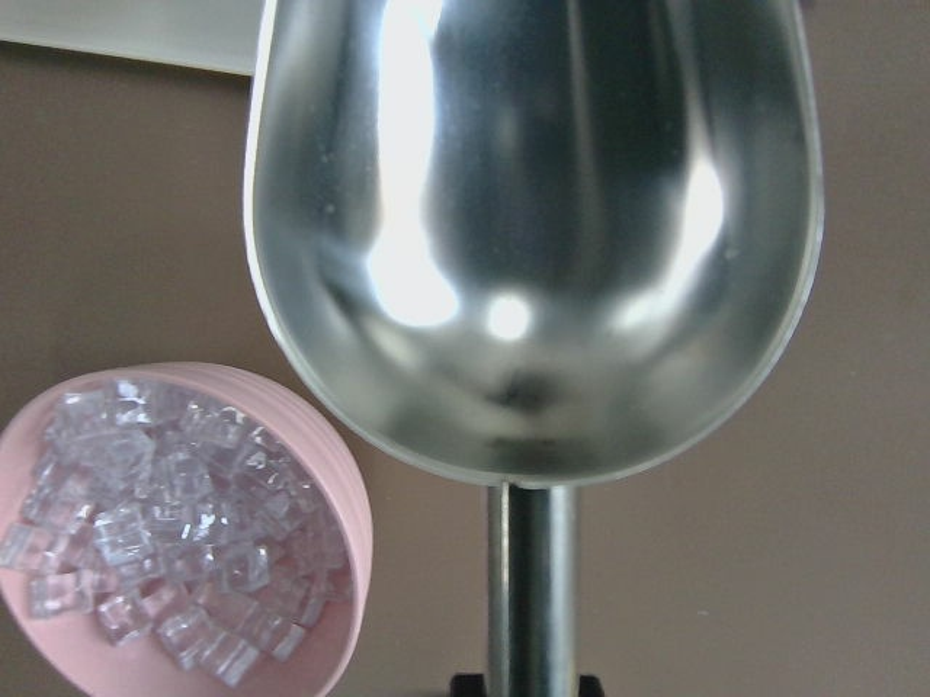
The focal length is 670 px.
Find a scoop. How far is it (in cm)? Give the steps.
Pixel: (529, 219)
Edge pixels: (282, 348), (782, 348)
Size in pixels = 782 - 282 = 500 px
Physical size ~ 9.9 cm
Distance from the camera = focal length * physical size / size in pixels = 670 * 9.9 / 500 = 13.3 cm
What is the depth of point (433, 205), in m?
0.138
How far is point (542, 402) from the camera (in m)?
0.134
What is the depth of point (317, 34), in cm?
13.2
